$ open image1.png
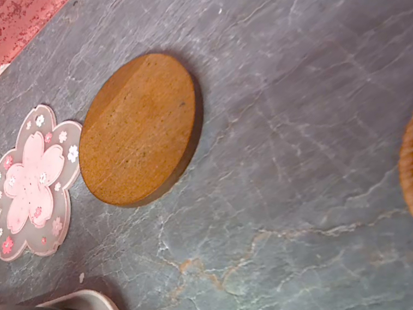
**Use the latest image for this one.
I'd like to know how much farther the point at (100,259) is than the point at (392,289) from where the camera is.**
around 8.2 centimeters

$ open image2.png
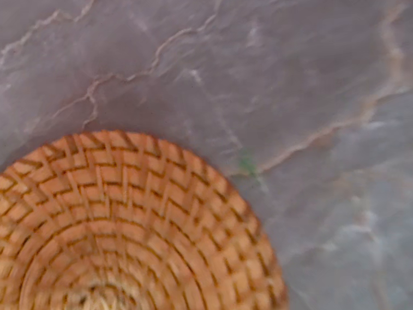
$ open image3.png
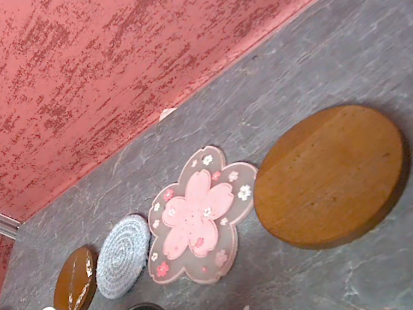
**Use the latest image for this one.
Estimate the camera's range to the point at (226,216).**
around 38.1 centimeters

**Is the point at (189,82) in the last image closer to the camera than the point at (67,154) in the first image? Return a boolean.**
false

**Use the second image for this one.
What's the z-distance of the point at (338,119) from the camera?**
around 13.3 centimeters

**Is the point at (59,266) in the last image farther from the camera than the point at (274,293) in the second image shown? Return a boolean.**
true

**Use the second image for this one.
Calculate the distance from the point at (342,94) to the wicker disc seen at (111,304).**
around 9.3 centimeters

